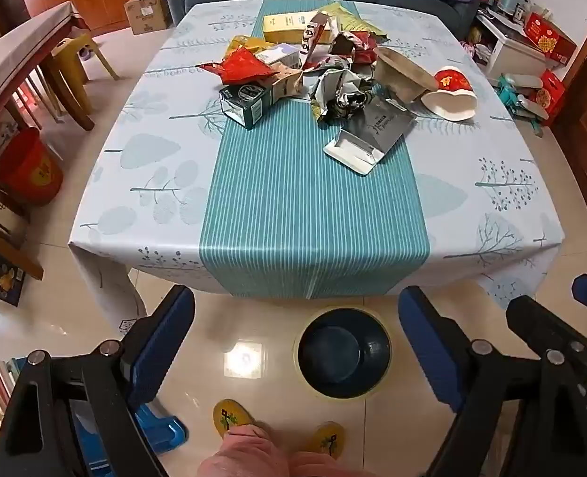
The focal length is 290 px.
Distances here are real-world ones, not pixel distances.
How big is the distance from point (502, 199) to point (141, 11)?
7.943 ft

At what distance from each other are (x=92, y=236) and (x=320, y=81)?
0.306 m

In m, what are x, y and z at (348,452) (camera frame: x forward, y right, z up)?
(0.714, 0.162, -0.674)

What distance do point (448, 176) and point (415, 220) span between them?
8.2 cm

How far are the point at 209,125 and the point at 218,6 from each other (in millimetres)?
448

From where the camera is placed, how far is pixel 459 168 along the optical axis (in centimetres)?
31.3

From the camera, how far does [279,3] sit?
20.14 inches

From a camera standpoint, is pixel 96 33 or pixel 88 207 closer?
pixel 88 207

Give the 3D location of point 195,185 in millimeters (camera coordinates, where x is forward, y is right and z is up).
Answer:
(300, -107, 56)

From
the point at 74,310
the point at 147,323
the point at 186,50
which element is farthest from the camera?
the point at 74,310

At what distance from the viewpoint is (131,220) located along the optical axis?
0.281 metres

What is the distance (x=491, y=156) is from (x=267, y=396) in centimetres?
83.6

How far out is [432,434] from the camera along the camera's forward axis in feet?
2.355

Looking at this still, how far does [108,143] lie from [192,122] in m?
0.128

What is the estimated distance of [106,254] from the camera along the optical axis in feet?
0.922

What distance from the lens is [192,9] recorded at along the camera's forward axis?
1.680 feet

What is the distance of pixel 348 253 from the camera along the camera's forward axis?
0.894ft

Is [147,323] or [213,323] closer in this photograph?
[147,323]

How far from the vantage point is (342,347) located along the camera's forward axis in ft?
2.718

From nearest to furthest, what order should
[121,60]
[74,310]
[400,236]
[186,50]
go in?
1. [400,236]
2. [186,50]
3. [74,310]
4. [121,60]

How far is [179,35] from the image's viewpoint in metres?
0.447

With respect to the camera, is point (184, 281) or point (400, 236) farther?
point (184, 281)

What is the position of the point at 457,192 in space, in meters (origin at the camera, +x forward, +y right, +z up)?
(0.298, 0.192, 0.049)
